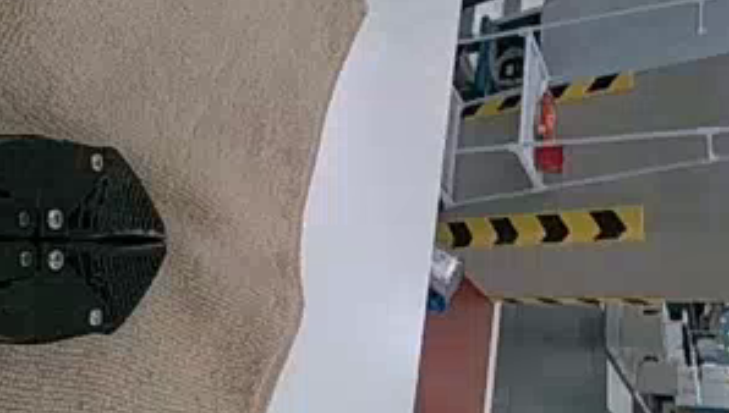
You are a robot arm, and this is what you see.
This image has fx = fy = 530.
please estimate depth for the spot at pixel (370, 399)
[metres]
0.295 m
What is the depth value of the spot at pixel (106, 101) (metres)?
0.183 m
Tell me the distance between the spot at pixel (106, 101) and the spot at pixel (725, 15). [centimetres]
251.7 cm
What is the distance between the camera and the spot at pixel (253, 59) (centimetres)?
24.6 cm
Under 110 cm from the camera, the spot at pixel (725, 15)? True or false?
false
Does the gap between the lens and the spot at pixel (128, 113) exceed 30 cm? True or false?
false
